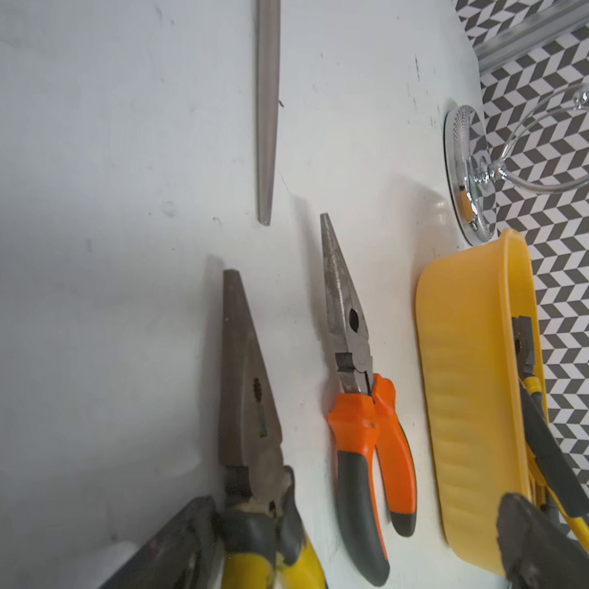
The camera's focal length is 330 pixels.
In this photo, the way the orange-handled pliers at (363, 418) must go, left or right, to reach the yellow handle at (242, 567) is left.
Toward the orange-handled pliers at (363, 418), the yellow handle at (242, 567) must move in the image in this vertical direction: up.
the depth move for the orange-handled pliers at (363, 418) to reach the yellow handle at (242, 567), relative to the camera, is closer
